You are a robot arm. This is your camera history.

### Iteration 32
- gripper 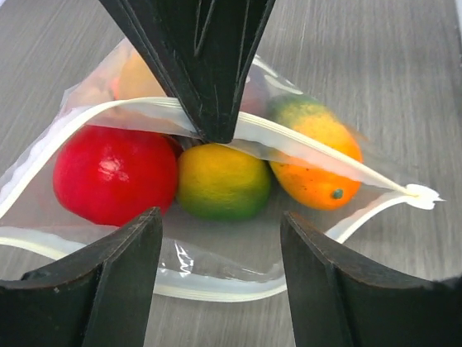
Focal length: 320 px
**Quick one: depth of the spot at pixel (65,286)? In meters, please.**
0.060 meters

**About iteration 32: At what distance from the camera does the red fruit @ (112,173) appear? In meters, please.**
0.193 meters

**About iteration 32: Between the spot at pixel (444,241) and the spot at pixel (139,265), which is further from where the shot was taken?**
the spot at pixel (444,241)


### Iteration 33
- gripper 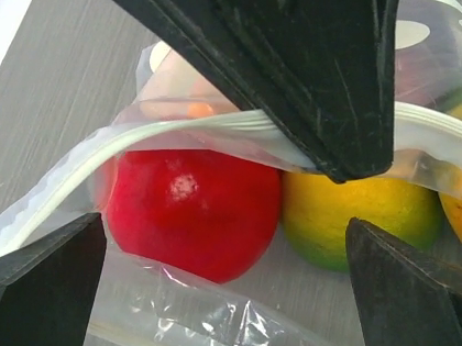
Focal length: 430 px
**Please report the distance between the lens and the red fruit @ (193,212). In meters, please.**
0.176 meters

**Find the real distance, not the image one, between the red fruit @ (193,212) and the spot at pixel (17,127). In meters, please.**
0.395 meters

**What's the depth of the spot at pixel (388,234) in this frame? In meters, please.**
0.123 meters

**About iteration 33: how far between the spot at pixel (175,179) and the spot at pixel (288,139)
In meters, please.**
0.097 meters


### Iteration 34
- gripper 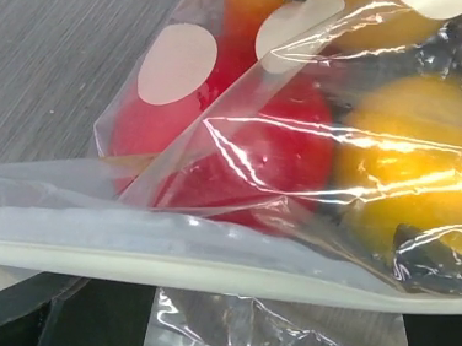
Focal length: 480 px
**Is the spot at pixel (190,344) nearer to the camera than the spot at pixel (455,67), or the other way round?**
the spot at pixel (455,67)

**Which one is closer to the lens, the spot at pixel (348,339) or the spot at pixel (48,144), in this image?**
the spot at pixel (348,339)

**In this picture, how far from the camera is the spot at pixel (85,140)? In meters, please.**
0.263 meters

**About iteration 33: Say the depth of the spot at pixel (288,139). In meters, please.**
0.083 meters

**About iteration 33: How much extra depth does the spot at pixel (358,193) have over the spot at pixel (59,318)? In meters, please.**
0.073 meters

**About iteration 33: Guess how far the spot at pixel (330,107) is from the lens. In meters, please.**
0.074 meters

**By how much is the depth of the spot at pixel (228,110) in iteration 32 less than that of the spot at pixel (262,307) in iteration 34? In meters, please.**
0.066 meters

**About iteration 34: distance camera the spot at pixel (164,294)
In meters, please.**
0.203 meters

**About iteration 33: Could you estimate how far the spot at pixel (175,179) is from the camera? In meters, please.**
0.174 meters

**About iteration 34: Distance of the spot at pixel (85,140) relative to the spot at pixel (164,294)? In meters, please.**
0.103 meters

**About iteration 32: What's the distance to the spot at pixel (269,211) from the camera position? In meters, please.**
0.278 meters

